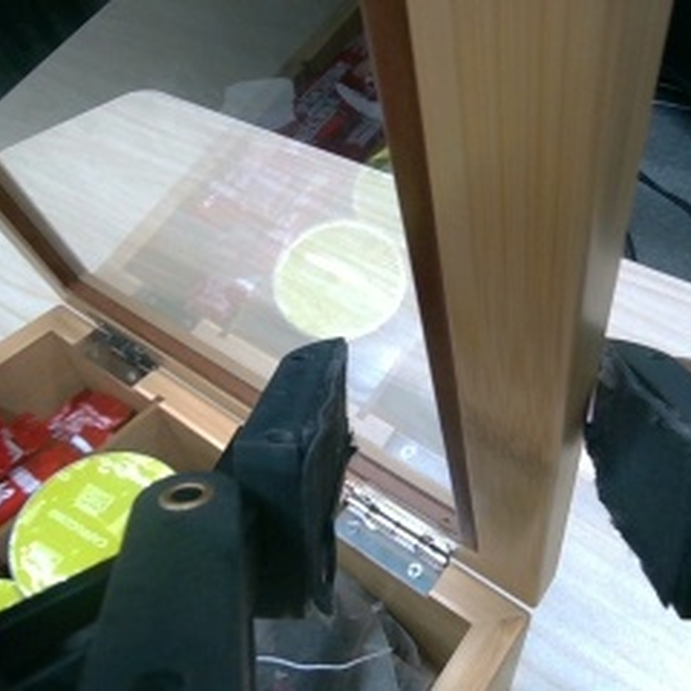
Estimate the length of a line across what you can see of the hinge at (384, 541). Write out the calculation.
Real size ≈ 1.7 cm
Edge pixels: (373, 559), (405, 511)
Size in pixels = √((405 − 373)² + (559 − 511)²) = 58 px
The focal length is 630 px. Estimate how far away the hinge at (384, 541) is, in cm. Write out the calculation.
Depth = focal length × real size ÷ size in pixels = 630 × 1.7 ÷ 58 = 18.5 cm
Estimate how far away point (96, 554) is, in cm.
19.1
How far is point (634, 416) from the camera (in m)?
0.09
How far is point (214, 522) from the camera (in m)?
0.06
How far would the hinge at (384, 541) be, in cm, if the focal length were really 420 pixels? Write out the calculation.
Depth = focal length × real size ÷ size in pixels = 420 × 1.7 ÷ 58 = 12.3 cm
